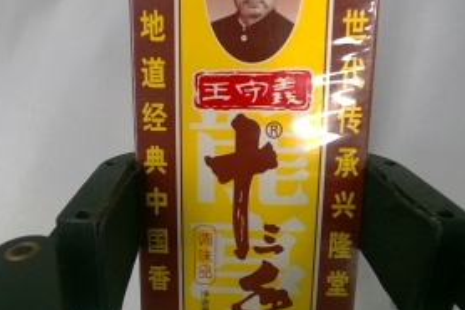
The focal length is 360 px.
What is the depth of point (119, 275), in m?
0.075
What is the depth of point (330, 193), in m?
0.082
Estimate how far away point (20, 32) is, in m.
0.186
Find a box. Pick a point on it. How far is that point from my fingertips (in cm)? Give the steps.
Where the fingertips would meet: at (240, 181), depth ≈ 11.4 cm
Box: at (255, 25), depth ≈ 7.6 cm
Ahead = object depth − fingertip depth = 7.6 − 11.4 = -3.8 cm
Right of the fingertips ≈ 0.0 cm
Down from the fingertips ≈ -3.5 cm
Total distance = √(ahead² + right² + down²) = √((-3.8)² + 0.0² + (-3.5)²) = 5.2 cm
